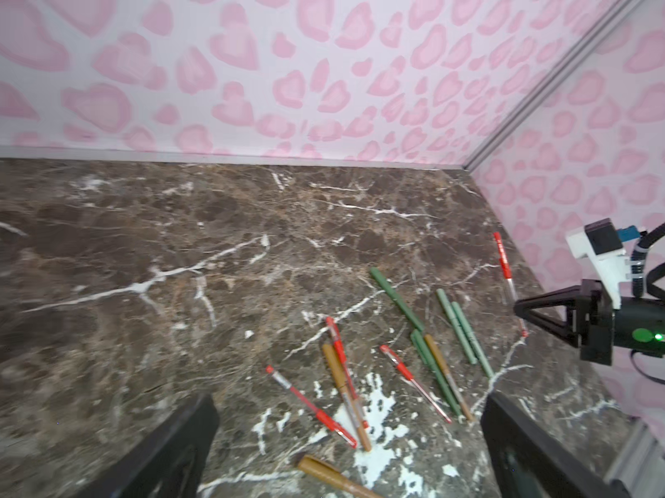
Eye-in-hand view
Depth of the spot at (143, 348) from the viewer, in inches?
about 13.1 in
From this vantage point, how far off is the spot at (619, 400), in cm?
about 64.3 cm
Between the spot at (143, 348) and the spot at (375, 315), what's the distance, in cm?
about 32.2 cm
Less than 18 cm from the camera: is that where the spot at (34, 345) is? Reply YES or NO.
NO
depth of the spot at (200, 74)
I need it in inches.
about 16.2 in
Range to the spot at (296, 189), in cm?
about 54.3 cm
